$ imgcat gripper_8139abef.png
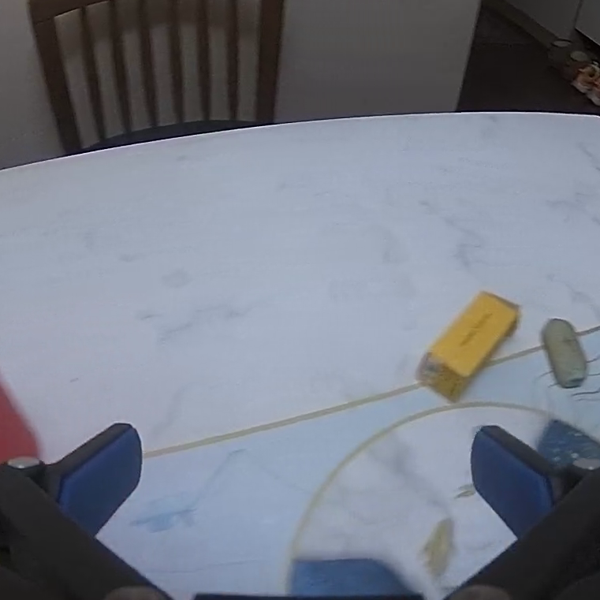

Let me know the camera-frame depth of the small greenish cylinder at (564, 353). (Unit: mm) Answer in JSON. {"estimate_mm": 371}
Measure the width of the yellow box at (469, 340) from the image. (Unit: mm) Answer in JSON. {"estimate_mm": 34}
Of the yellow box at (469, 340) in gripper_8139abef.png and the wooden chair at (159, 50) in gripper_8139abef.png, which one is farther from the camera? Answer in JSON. {"estimate": "wooden chair"}
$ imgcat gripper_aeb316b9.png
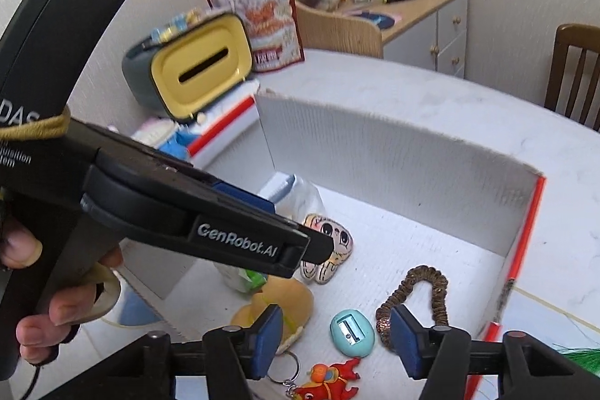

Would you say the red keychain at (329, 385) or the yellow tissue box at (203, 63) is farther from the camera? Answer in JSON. {"estimate": "yellow tissue box"}
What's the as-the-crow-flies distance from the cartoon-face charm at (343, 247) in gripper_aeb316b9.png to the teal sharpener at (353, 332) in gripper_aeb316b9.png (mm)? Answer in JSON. {"estimate_mm": 77}
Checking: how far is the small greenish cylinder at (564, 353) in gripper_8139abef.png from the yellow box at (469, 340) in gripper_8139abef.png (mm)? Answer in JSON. {"estimate_mm": 77}
